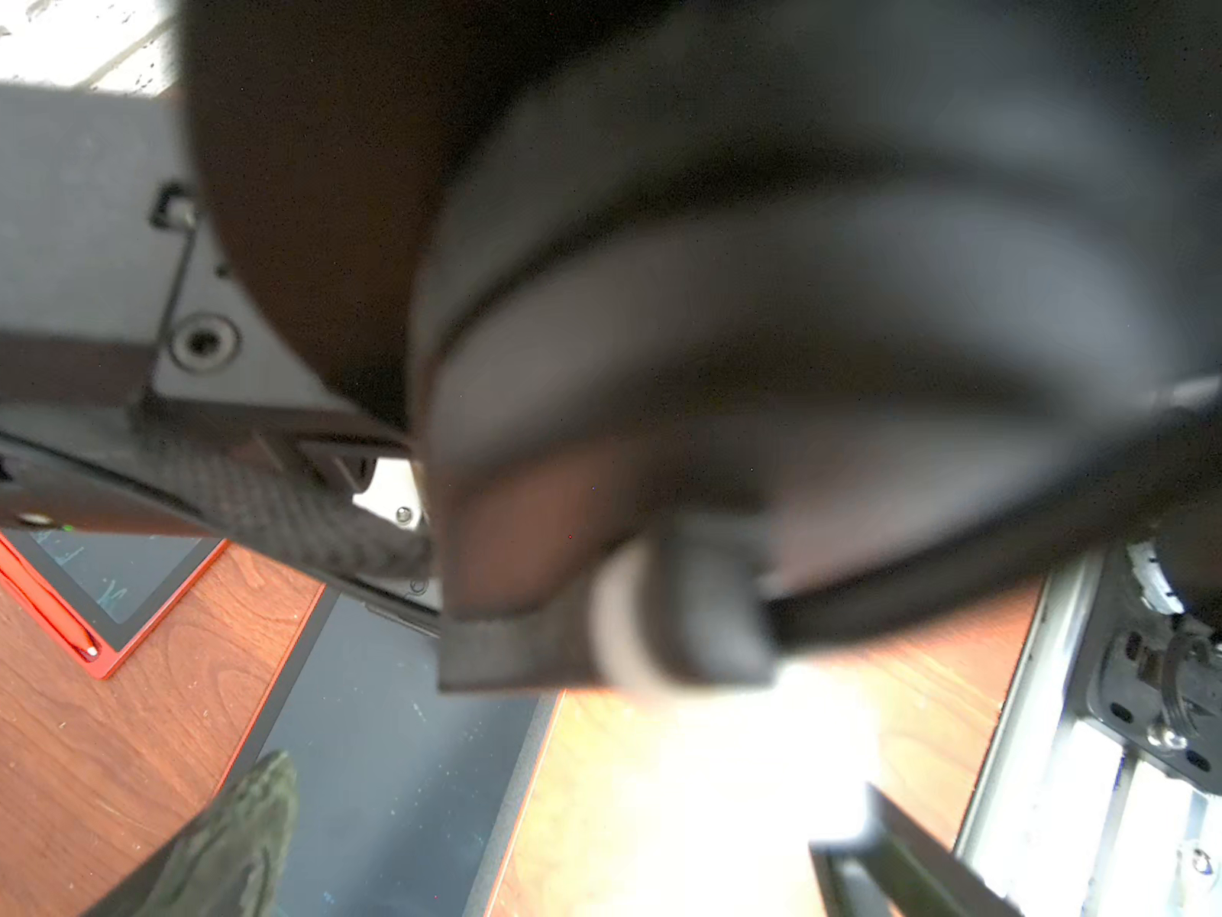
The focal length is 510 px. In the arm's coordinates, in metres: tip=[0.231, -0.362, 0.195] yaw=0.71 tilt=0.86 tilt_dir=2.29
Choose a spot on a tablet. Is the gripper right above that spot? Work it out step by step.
Tablet: pixel (418, 766)
Going straight down, the gripper lands at: (558, 719)
Offset right in the picture ~ -0.069 m
Offset up in the picture ~ -0.019 m
Picture right, in the arm's axes = (cos(yaw), sin(yaw)) = (cos(0.71), sin(0.71)) = (0.758, 0.652)
Picture up, in the arm's axes = (-sin(yaw), cos(yaw)) = (-0.652, 0.758)
Move = offset right * picture right + offset up * picture up = -0.069 * (0.758, 0.652) + (-0.019) * (-0.652, 0.758) = (-0.040, -0.059) m
Target = tip + move = (0.231, -0.362) + (-0.040, -0.059) = (0.191, -0.421) m
Distance to move = sqrt((-0.040)**2 + (-0.059)**2) = 0.071 m
Lined up (within 0.02 m)? 0.071 >= 0.02, so no
